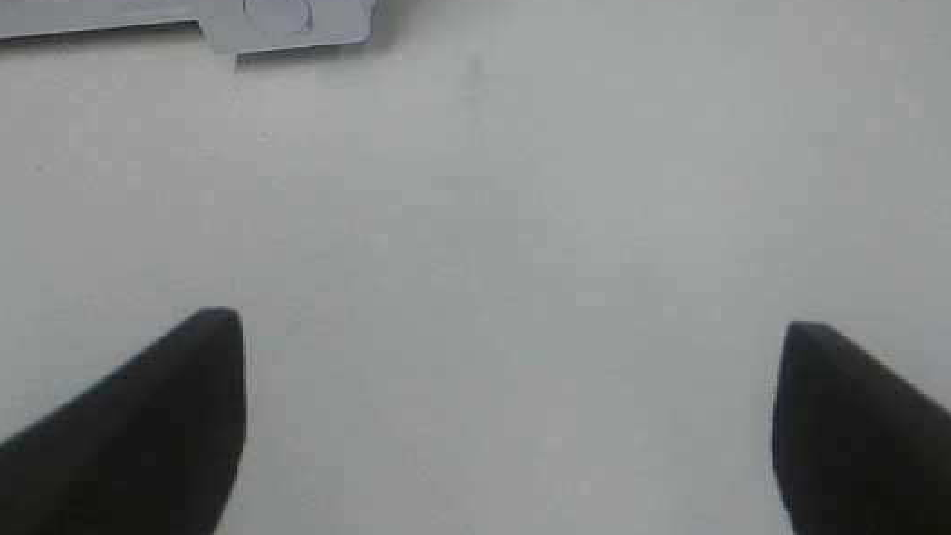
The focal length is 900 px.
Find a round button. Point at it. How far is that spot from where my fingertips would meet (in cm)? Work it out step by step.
Where the fingertips would meet: at (521, 379), depth ~ 12.0 cm
Round button: at (278, 11), depth ~ 49.9 cm
Forward = object depth - fingertip depth = 49.9 - 12.0 = 37.9 cm
Right of the fingertips ~ -13.3 cm
Down from the fingertips ~ -10.4 cm
Distance = sqrt(forward**2 + right**2 + down**2) = sqrt(37.9**2 + (-13.3)**2 + (-10.4)**2) = 41.5 cm
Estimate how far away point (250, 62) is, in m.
0.544
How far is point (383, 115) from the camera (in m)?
0.506
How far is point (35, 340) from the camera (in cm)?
42.9
